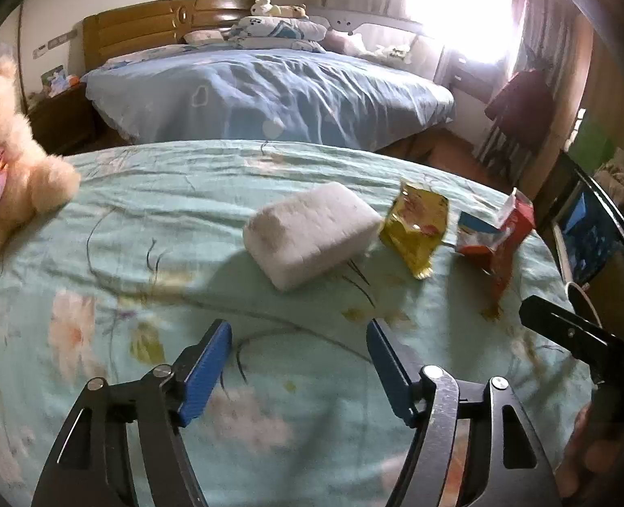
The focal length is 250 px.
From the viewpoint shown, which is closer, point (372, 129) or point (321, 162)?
point (321, 162)

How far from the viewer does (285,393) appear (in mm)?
108

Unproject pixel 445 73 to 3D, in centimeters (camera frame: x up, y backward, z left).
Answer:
(127.1, -124.5, -97.0)

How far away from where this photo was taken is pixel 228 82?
306mm

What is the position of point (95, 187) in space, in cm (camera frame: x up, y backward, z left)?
(7.1, -18.1, 22.2)

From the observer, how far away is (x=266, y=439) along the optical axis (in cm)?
9.1

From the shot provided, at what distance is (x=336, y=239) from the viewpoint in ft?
0.462

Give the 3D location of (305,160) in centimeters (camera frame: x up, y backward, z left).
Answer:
(9.5, -24.2, 0.6)

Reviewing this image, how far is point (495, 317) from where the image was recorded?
15.7 centimetres

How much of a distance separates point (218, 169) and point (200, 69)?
266 millimetres

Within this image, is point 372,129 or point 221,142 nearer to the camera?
point 221,142

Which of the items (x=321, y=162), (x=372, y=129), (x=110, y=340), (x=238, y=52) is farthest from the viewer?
(x=238, y=52)

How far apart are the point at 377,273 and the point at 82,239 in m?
0.234

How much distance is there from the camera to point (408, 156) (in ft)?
3.609

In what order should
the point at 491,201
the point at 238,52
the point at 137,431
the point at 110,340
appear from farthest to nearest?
1. the point at 238,52
2. the point at 491,201
3. the point at 110,340
4. the point at 137,431

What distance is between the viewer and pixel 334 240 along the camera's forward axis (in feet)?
0.460

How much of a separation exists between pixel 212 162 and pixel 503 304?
301mm

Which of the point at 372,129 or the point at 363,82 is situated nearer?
the point at 363,82

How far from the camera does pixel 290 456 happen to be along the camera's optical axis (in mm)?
87

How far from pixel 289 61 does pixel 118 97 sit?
0.558m

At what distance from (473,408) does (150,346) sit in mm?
149

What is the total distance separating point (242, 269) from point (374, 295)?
0.085 m

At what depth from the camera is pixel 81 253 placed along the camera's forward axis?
0.433 feet
